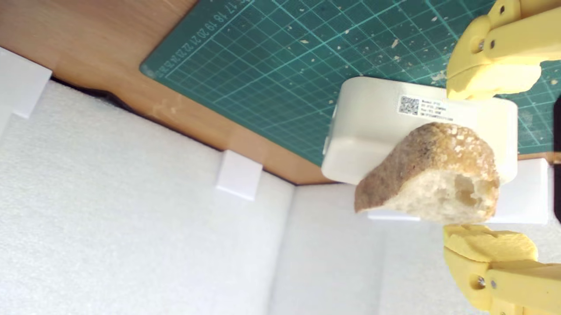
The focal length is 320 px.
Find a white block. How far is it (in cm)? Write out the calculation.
Location: (240, 169)
Edge pixels: (219, 169), (259, 180)
Size in pixels = sqrt((259 - 219)^2 + (180 - 169)^2) = 41 px
True size: about 7.5 cm
Distance = focal length * true size / size in pixels = 320 * 7.5 / 41 = 58.5 cm
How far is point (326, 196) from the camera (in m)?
0.573
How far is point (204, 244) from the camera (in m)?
0.514
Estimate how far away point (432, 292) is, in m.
0.397
